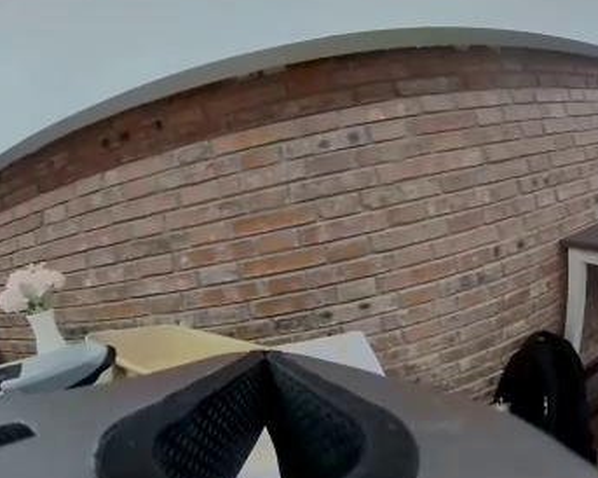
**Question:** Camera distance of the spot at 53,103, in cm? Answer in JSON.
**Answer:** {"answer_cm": 50.7}

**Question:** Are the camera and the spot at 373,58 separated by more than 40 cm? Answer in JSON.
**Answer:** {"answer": true}

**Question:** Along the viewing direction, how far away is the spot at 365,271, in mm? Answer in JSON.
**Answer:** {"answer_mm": 730}

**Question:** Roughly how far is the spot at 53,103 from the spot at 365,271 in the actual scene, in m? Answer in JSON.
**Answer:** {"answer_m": 1.027}

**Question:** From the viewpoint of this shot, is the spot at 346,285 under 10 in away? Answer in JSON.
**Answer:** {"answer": false}

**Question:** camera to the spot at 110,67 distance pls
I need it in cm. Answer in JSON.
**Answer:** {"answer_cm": 50.9}

